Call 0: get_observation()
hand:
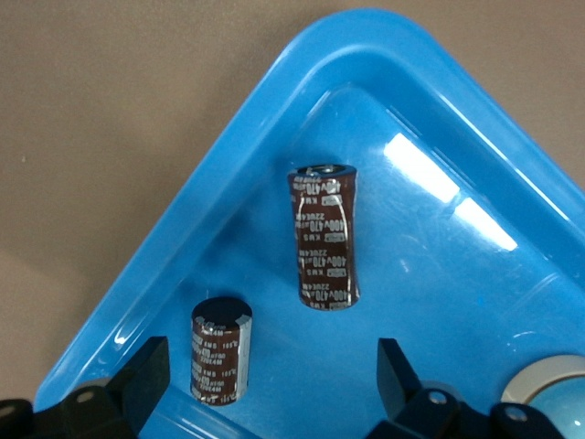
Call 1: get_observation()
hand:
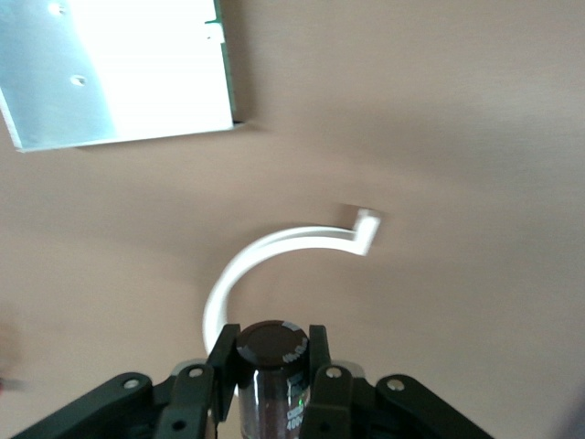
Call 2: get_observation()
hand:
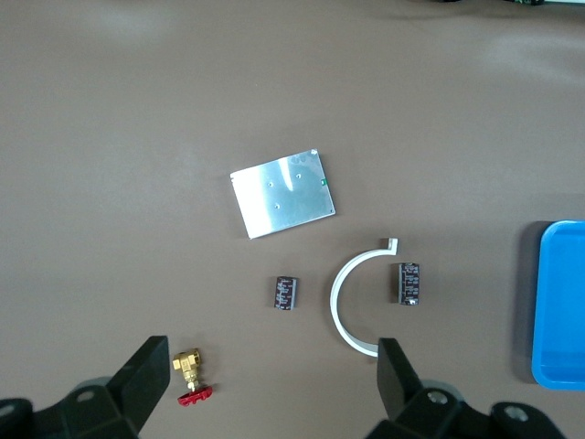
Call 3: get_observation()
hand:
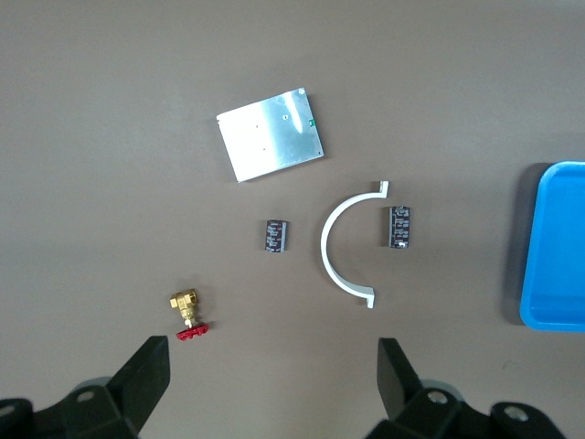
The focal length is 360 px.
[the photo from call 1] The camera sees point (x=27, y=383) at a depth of 33 centimeters.
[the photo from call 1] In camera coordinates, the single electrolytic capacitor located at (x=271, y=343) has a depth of 14 centimeters.
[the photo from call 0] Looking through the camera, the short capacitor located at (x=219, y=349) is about 17 centimeters away.
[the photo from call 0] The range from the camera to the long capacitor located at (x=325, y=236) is 15 centimeters.
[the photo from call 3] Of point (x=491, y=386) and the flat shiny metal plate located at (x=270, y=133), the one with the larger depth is point (x=491, y=386).
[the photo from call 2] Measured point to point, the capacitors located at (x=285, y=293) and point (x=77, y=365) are 35 centimeters apart.
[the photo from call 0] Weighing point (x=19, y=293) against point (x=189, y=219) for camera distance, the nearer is point (x=189, y=219).
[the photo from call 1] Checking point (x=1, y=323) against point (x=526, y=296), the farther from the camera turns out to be point (x=1, y=323).
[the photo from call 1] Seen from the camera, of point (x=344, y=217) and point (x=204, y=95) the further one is point (x=344, y=217).
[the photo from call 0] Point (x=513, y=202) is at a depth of 16 centimeters.
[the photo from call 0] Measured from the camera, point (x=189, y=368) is 20 centimeters away.
